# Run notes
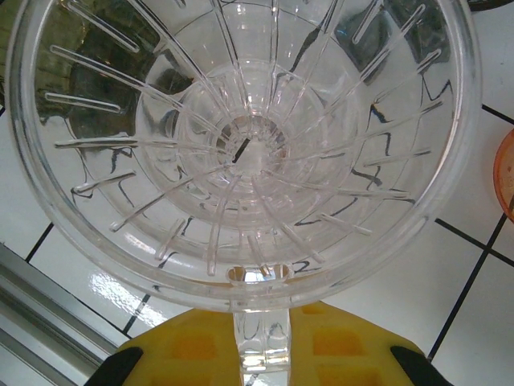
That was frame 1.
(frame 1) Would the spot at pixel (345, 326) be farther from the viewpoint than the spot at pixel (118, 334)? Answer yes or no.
No.
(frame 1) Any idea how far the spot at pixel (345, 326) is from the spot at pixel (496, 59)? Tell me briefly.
Looks like 11.5 inches.
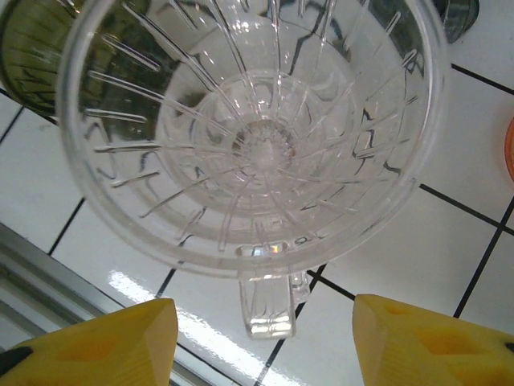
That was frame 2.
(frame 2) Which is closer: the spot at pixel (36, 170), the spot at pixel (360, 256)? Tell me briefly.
The spot at pixel (360, 256) is nearer.
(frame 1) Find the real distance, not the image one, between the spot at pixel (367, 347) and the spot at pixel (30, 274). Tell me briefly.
It's about 10.8 inches.
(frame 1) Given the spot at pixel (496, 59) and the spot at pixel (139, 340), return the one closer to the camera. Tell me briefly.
The spot at pixel (139, 340) is the nearer one.
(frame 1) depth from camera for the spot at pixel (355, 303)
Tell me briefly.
The spot at pixel (355, 303) sits about 9.2 inches away.
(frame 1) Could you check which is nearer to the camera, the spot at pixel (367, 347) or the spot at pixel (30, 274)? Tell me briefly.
The spot at pixel (367, 347) is nearer.
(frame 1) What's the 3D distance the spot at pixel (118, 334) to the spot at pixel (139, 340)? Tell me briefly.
About 8.0 inches apart.
